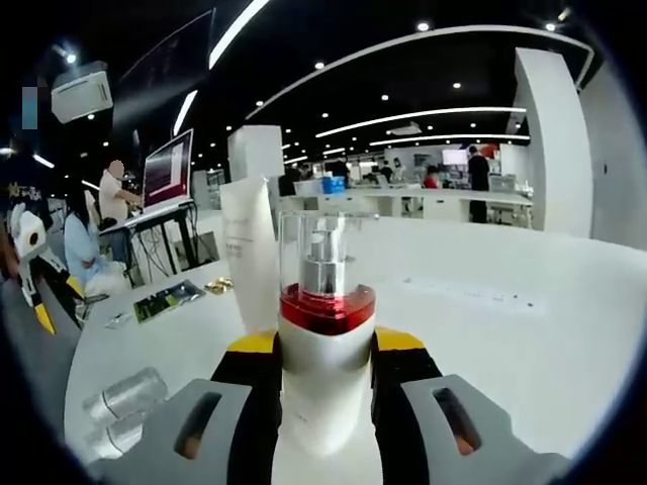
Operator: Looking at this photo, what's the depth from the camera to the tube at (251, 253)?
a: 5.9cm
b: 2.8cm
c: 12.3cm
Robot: c
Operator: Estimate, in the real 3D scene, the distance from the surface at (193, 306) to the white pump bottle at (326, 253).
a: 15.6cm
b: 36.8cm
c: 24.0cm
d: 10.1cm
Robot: b
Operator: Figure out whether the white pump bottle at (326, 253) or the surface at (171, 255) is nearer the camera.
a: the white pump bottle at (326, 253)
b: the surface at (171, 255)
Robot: a
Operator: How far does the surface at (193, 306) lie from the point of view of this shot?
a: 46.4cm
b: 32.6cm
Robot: b
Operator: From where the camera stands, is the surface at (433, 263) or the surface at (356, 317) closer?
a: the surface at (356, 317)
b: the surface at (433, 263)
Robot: a
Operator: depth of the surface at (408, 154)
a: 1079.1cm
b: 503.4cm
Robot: b
